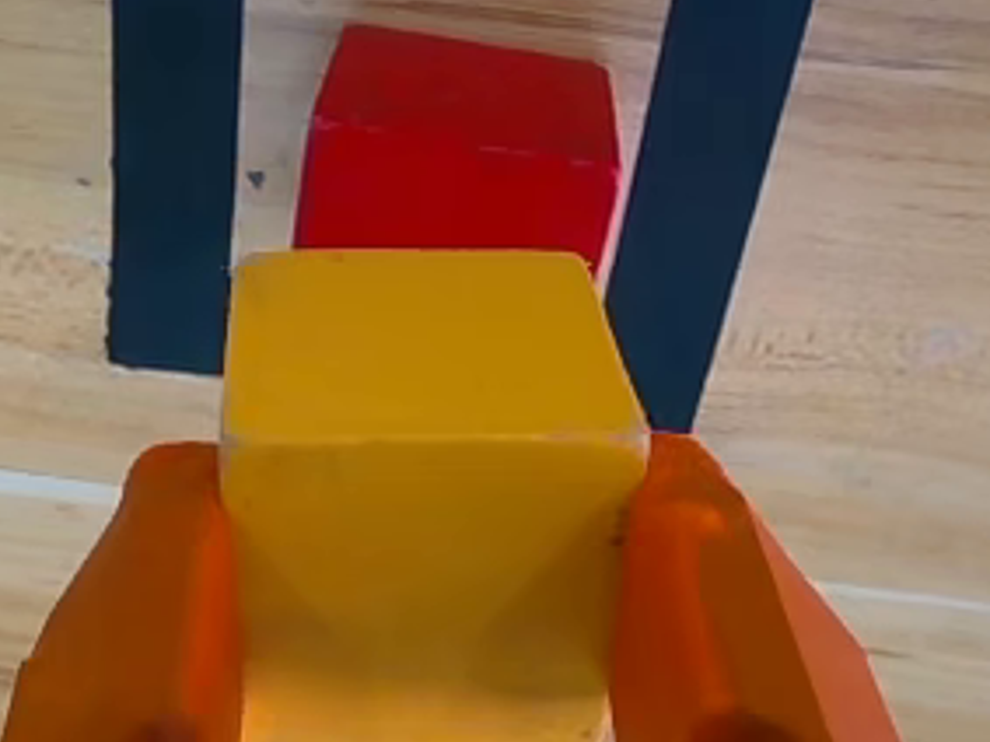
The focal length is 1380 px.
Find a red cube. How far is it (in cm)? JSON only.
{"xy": [446, 141], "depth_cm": 16.9}
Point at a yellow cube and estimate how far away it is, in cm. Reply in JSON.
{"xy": [439, 439], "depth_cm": 12.7}
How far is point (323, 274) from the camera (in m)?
0.149
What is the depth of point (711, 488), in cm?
12.8
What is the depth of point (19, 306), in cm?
23.6
